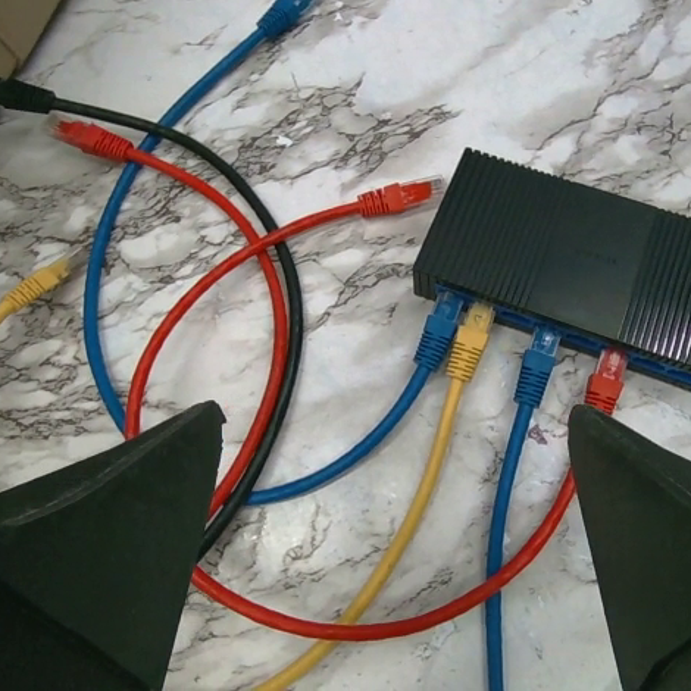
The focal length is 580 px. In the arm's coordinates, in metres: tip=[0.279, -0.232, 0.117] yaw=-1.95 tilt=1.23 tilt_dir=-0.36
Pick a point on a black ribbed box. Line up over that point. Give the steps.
Black ribbed box: at (662, 285)
Going straight down, the gripper lands at: (417, 472)
Offset right in the picture ≈ 0.101 m
Offset up in the picture ≈ 0.070 m
Picture right, in the arm's axes = (cos(yaw), sin(yaw)) = (cos(-1.95), sin(-1.95)) = (-0.370, -0.929)
Picture up, in the arm's axes = (-sin(yaw), cos(yaw)) = (0.929, -0.370)
Move = offset right * picture right + offset up * picture up = 0.101 * (-0.370, -0.929) + 0.070 * (0.929, -0.370) = (0.028, -0.120) m
Target = tip + move = (0.279, -0.232) + (0.028, -0.120) = (0.307, -0.352) m
Length of the move = sqrt(0.028^2 + (-0.120)^2) = 0.123 m
Lined up already (within 0.02 m)? 0.123 >= 0.02, so no
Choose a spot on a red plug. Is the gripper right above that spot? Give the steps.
Red plug: at (90, 138)
Going straight down, the gripper lands at: (417, 472)
Offset right in the picture ≈ -0.165 m
Offset up in the picture ≈ 0.163 m
Picture right, in the arm's axes = (cos(yaw), sin(yaw)) = (cos(-1.95), sin(-1.95)) = (-0.370, -0.929)
Picture up, in the arm's axes = (-sin(yaw), cos(yaw)) = (0.929, -0.370)
Move = offset right * picture right + offset up * picture up = -0.165 * (-0.370, -0.929) + 0.163 * (0.929, -0.370) = (0.212, 0.093) m
Target = tip + move = (0.279, -0.232) + (0.212, 0.093) = (0.491, -0.139) m
Length of the move = sqrt(0.212^2 + 0.093^2) = 0.232 m
Lined up (within 0.02 m)? 0.232 >= 0.02, so no
